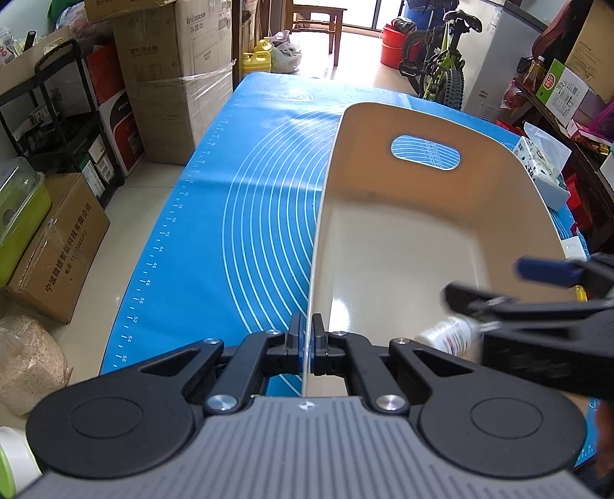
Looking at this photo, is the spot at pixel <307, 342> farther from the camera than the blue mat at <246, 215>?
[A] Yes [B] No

B

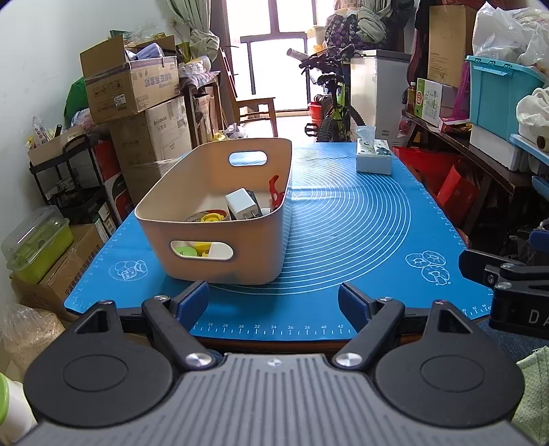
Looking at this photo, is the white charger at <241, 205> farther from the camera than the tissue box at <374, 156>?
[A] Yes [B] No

B

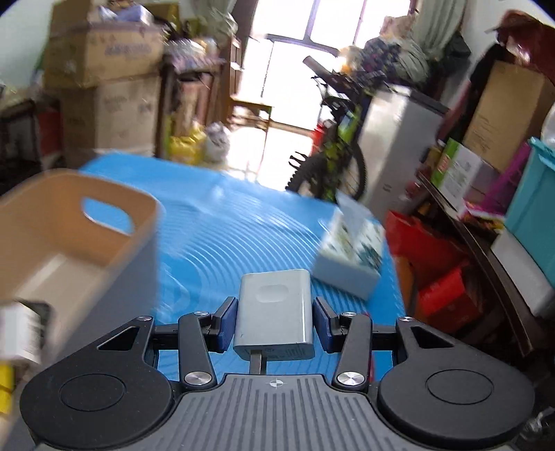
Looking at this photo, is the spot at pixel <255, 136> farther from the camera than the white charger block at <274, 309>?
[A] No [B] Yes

B

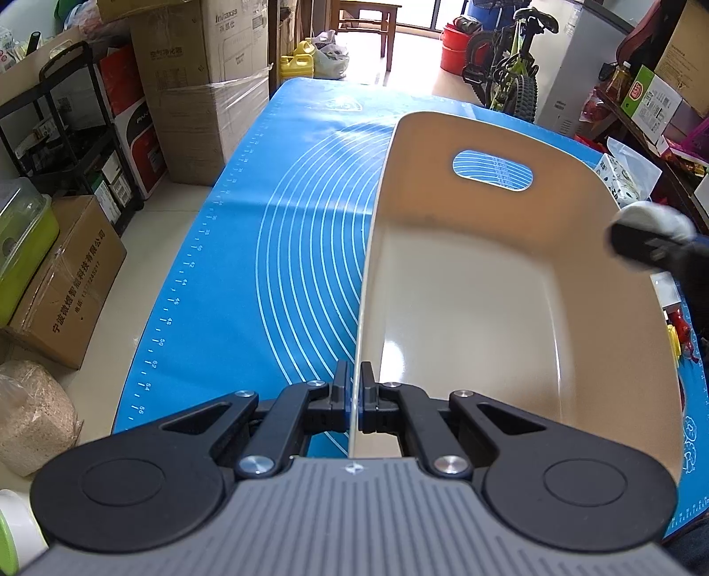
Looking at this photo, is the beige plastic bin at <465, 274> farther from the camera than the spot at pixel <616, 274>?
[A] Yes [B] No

A

